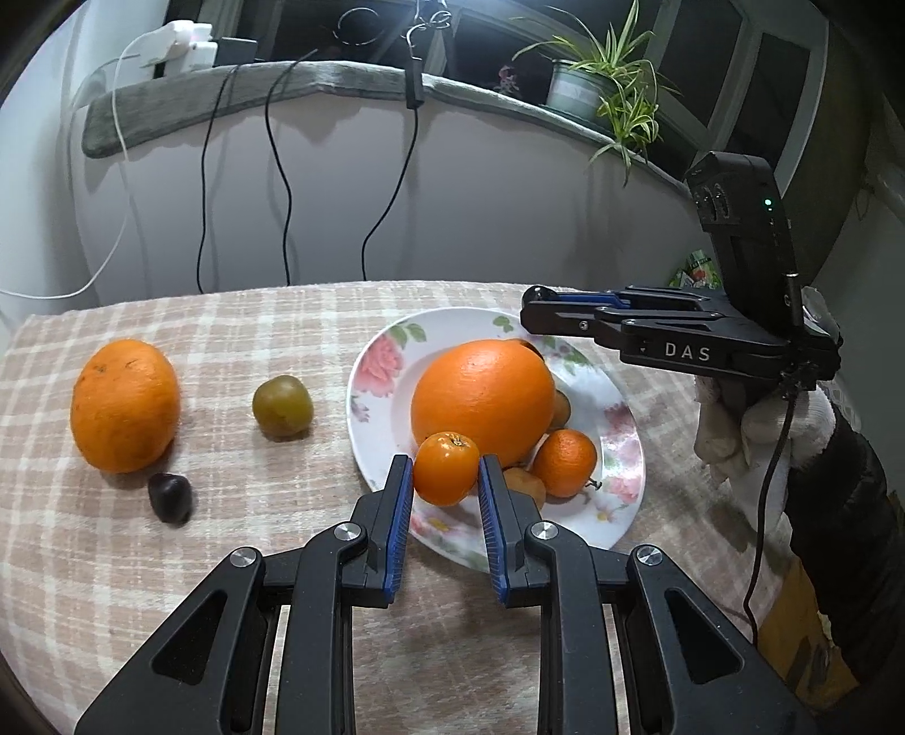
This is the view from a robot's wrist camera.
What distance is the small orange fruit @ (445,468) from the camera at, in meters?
0.112 m
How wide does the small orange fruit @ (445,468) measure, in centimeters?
2.2 cm
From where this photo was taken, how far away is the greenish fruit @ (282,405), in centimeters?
16.1 cm
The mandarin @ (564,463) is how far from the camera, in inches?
6.5 in
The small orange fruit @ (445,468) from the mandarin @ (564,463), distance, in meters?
0.080 m
